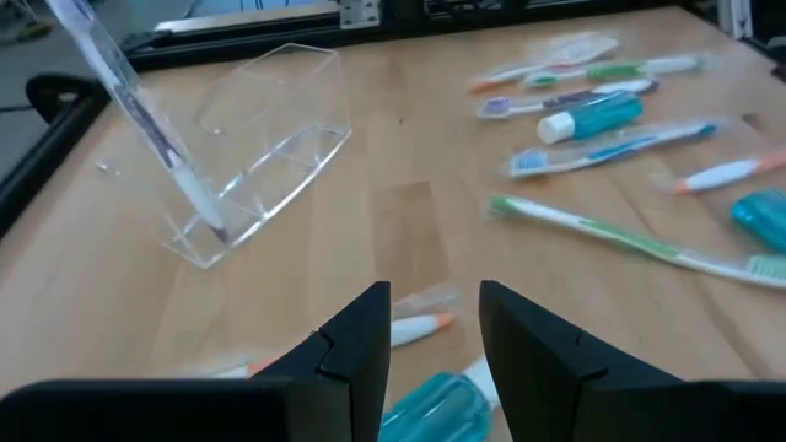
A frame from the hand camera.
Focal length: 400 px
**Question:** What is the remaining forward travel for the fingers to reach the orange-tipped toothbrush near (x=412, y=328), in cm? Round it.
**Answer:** 10 cm

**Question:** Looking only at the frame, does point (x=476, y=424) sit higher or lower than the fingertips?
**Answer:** lower

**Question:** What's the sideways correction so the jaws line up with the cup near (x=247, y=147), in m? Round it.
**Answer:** left by 0.15 m

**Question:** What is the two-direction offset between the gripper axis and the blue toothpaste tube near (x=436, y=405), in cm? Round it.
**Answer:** right by 1 cm, down by 9 cm

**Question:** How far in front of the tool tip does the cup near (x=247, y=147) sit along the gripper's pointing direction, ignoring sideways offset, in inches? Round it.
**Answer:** 11 in

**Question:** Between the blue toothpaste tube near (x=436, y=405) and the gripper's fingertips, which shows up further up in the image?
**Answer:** the gripper's fingertips

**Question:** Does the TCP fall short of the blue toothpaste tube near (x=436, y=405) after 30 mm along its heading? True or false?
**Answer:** true

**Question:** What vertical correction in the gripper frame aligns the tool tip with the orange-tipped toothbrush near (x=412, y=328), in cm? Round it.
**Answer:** down by 8 cm

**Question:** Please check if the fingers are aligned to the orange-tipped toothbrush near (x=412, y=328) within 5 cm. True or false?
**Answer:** false

